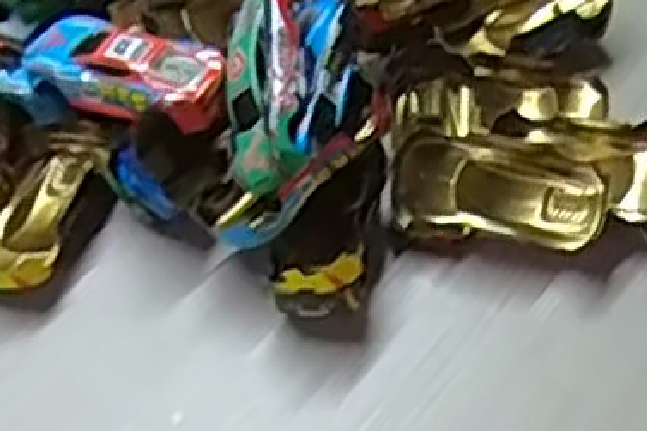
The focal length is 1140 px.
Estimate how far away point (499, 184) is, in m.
0.347
